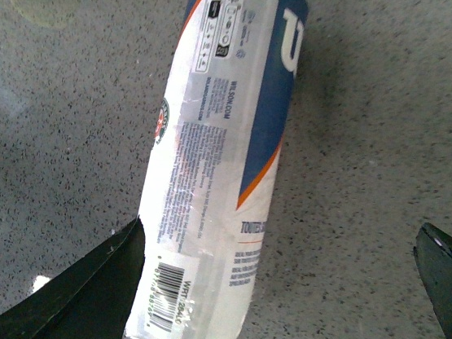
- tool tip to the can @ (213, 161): 6.3 centimeters
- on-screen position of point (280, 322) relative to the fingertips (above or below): below
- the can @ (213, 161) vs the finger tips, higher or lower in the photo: higher
